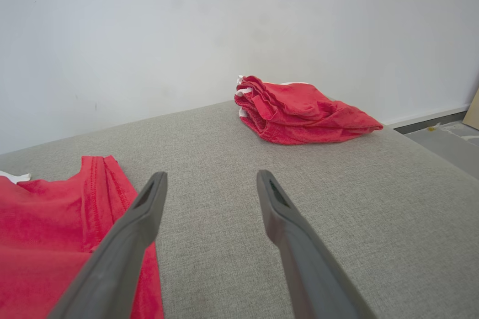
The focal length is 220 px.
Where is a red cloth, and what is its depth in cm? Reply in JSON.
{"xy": [295, 117], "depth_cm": 26.1}
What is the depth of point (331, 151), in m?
0.262
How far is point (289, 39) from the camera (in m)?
0.562
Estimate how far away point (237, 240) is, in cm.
18.4
